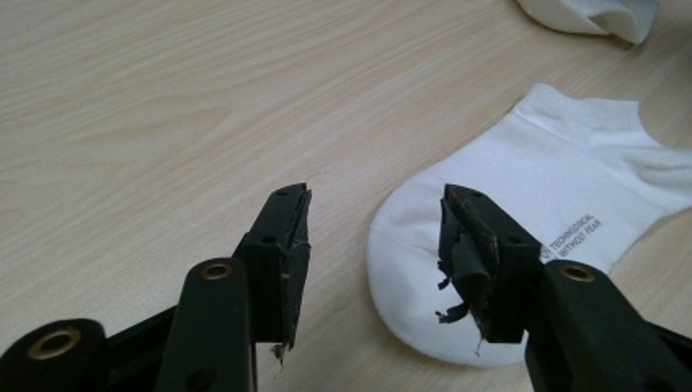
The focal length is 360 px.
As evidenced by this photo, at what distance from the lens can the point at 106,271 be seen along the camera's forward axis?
0.130 m

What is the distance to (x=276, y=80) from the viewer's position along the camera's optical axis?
0.196 meters

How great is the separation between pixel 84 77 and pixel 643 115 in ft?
1.029

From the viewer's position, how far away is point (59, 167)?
15.3 centimetres

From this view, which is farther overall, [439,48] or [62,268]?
[439,48]

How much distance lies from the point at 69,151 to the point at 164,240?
6.8 cm

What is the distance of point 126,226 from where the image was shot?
0.141 meters

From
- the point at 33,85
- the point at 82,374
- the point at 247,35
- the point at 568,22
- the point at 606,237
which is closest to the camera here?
the point at 82,374

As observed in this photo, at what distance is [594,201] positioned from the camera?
16.7 centimetres

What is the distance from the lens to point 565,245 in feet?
0.501

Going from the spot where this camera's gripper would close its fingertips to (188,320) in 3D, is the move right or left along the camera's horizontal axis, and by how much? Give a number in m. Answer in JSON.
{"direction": "left", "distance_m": 0.035}

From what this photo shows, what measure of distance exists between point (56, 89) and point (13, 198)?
0.067 m

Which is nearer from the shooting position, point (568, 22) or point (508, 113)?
point (508, 113)

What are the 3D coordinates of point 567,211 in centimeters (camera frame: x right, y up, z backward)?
(10.2, -0.7, -16.3)

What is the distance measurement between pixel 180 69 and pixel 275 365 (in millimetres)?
162

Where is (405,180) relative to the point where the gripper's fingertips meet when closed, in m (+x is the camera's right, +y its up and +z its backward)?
(0.018, 0.015, -0.053)

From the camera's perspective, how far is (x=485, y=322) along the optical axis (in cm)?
7.6

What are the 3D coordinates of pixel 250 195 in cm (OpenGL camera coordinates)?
(-4.1, 0.1, -15.4)

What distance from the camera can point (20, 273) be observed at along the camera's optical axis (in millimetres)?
127

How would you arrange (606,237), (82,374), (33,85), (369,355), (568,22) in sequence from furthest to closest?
(568,22) → (33,85) → (606,237) → (369,355) → (82,374)

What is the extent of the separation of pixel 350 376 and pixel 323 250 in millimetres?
47

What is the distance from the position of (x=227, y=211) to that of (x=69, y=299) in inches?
2.43

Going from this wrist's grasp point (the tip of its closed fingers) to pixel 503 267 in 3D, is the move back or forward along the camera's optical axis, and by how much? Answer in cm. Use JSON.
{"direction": "back", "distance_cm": 4.3}

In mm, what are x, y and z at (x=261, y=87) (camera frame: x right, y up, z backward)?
(-46, 59, -192)

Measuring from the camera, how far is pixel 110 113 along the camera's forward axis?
0.566ft

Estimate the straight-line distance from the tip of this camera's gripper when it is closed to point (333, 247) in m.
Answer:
0.036

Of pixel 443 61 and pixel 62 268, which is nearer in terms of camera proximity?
pixel 62 268
